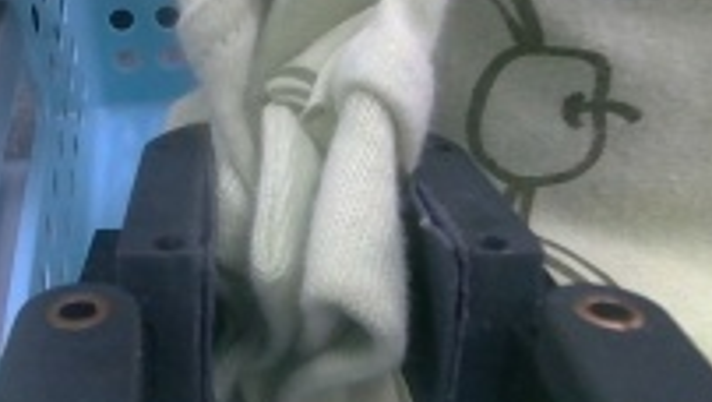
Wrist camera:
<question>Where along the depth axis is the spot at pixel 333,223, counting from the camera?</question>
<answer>Close to 8.3 centimeters.</answer>
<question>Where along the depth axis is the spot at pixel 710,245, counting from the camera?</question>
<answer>Close to 12.7 centimeters.</answer>
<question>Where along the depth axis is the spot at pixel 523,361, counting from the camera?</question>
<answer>Close to 8.0 centimeters.</answer>
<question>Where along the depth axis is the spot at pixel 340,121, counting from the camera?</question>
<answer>Close to 9.0 centimeters.</answer>
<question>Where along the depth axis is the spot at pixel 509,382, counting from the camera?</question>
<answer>Close to 8.3 centimeters.</answer>
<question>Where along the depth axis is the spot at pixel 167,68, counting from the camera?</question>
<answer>Close to 25.9 centimeters.</answer>
